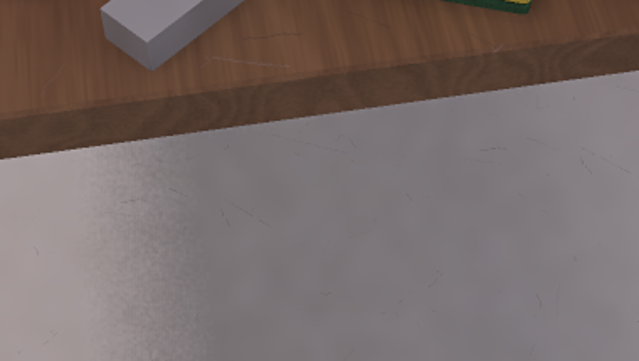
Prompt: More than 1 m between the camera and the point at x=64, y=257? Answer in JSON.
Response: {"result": true}

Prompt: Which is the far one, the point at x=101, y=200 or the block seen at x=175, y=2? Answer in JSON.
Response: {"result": "point at x=101, y=200"}

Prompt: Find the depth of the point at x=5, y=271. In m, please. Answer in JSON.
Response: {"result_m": 1.58}

